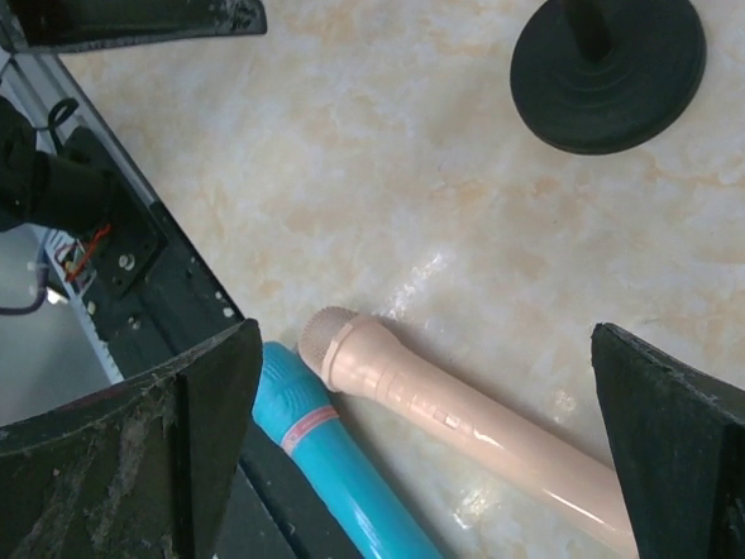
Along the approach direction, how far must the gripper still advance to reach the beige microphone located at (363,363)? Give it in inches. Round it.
Approx. 3 in.
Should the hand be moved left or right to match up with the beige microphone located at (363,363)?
Pretty sure it's left.
